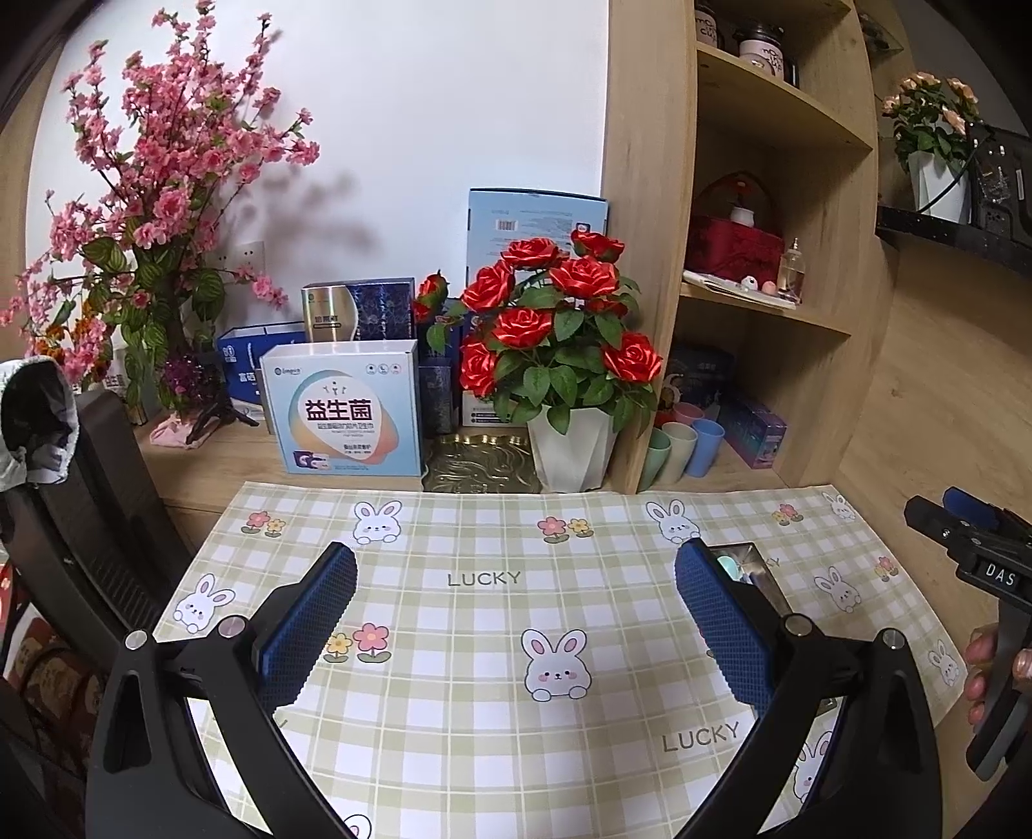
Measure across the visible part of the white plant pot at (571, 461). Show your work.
Real span ≈ 12.8 cm
Edges: (532, 451), (611, 449)
Span in pixels = √((611 − 532)² + (451 − 449)²) = 79 px
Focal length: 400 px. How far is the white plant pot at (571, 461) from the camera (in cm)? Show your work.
Depth = focal length × real span ÷ span in pixels = 400 × 12.8 ÷ 79 = 64.8 cm
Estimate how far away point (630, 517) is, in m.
0.597
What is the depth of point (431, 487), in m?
0.679
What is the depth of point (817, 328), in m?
0.618
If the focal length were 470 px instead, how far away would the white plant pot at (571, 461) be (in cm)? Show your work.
Depth = focal length × real span ÷ span in pixels = 470 × 12.8 ÷ 79 = 76.2 cm
